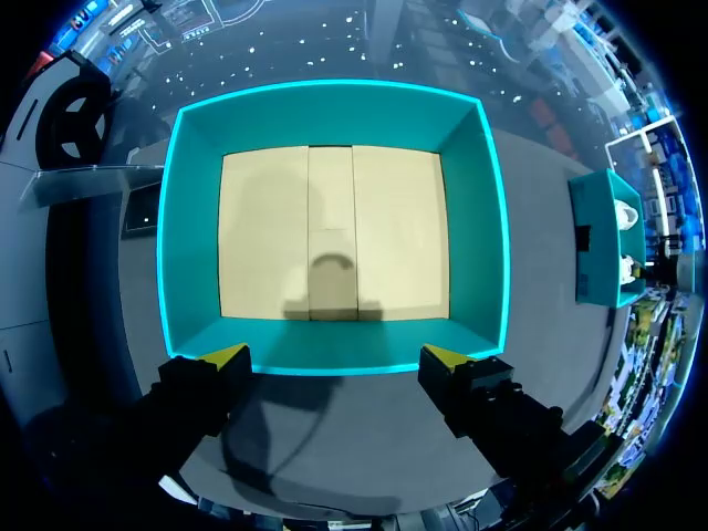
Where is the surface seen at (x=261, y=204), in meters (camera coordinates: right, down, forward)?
(-0.125, -0.090, 0.325)

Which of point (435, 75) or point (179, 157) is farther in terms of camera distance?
point (435, 75)

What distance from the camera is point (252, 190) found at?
32.4 cm

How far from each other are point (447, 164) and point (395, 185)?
9.0 centimetres

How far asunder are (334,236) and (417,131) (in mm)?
194

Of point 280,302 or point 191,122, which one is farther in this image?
point 280,302

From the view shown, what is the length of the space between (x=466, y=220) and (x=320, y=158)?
22.8 cm

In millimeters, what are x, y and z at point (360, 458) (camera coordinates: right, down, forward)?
(28, 380, 343)

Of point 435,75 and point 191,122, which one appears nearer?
point 191,122

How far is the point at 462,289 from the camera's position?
0.978 ft

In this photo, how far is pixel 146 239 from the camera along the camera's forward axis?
323 mm

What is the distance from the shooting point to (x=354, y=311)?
332mm

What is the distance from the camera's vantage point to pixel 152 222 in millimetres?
318

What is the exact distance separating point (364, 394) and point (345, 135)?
1.309 ft

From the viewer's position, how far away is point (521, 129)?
1.130 ft

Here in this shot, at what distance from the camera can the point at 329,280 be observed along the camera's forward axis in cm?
33.1

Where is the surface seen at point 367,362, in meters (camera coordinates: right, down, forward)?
(0.021, 0.092, 0.208)

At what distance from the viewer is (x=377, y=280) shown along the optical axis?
33.3 centimetres

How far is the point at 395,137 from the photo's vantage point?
30.1cm

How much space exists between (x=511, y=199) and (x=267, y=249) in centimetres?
43.5

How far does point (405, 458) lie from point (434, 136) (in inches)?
23.11
